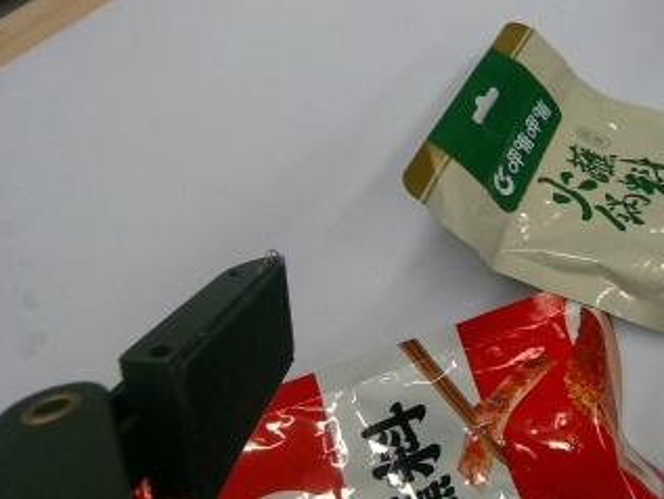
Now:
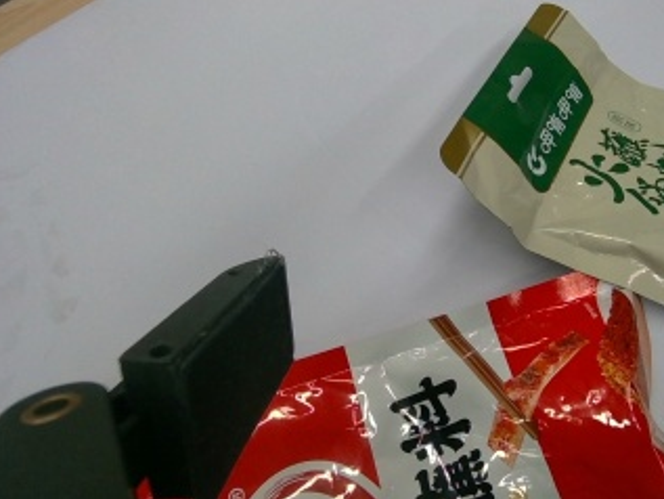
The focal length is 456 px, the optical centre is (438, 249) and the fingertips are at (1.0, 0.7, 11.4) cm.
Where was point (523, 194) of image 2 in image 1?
[490, 216]
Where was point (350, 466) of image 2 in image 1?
[322, 495]
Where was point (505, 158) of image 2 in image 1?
[471, 180]
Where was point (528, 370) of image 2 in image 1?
[497, 393]
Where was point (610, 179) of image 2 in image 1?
[578, 196]
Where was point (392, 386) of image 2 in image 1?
[363, 413]
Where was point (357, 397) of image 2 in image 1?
[328, 424]
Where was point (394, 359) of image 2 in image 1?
[365, 385]
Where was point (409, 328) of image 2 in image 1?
[379, 352]
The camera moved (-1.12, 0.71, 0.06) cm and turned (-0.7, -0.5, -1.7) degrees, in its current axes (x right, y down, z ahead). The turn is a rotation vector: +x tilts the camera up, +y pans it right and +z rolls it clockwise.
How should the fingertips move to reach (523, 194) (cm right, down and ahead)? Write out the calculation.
Match in image 1: (490, 216)
Lens distortion: small
With the camera's turn undone = (490, 216) rotated by (0.7, 0.5, 1.7) degrees = (495, 212)
Parallax in x = 495 - 523 = -28 px
Pixels from centre = 495 - 438 = 57 px
Depth = (focal length * move right - pixels from centre * move ahead) / parallax = (456 * (-1.12) - 57 * 0.06) / (-28) = (-510.72 - 3.42) / (-28) = -514.14 / (-28) = 18.4 cm
Right of the camera = (x - centre x) * depth / focal length = (523 - 438) * 18.4 / 456 = 3.4 cm
Down from the camera = (y - centre y) * depth / focal length = (194 - 249) * 18.4 / 456 = -2.2 cm
From the fingertips = (right, down, depth) - fingertips = (3.4, -2.2, 18.4) - (1.0, 0.7, 11.4) = (2.4, -2.9, 7.0) cm
Is that point where the fingertips would close? no
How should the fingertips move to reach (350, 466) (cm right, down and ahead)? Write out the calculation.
Match in image 1: (322, 495)
Lens distortion: small
With the camera's turn undone = (322, 495) rotated by (0.7, 0.5, 1.7) degrees = (320, 484)
Parallax in x = 320 - 350 = -30 px
Pixels from centre = 320 - 438 = -118 px
Depth = (focal length * move right - pixels from centre * move ahead) / parallax = (456 * (-1.12) - (-118) * 0.06) / (-30) = (-510.72 - (-7.08)) / (-30) = -503.64 / (-30) = 16.8 cm
Right of the camera = (x - centre x) * depth / focal length = (350 - 438) * 16.8 / 456 = -3.2 cm
Down from the camera = (y - centre y) * depth / focal length = (466 - 249) * 16.8 / 456 = 8.0 cm
From the fingertips = (right, down, depth) - fingertips = (-3.2, 8.0, 16.8) - (1.0, 0.7, 11.4) = (-4.2, 7.3, 5.4) cm
Is that point where the fingertips would close? no
